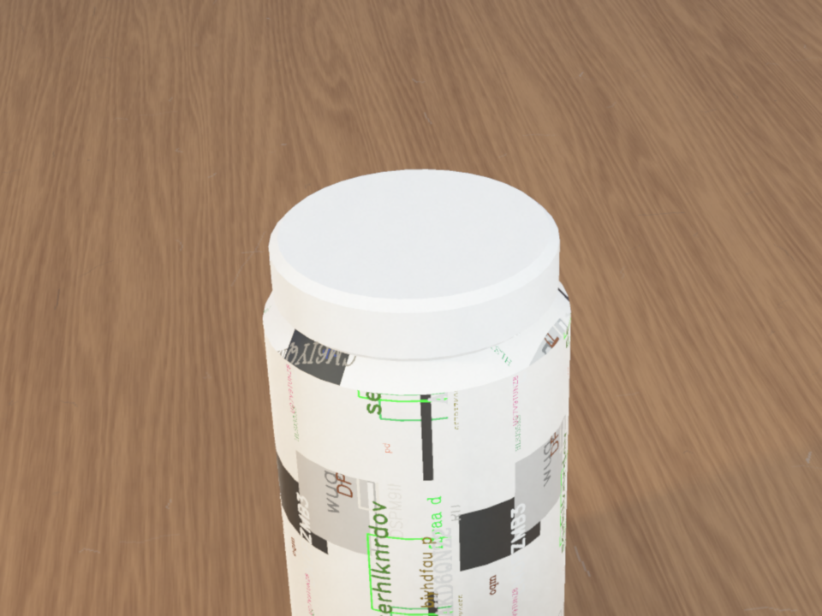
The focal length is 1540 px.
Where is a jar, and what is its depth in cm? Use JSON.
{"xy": [420, 398], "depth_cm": 31.7}
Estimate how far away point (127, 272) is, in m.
0.584
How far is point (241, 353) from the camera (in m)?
0.532
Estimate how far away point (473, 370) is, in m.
0.319
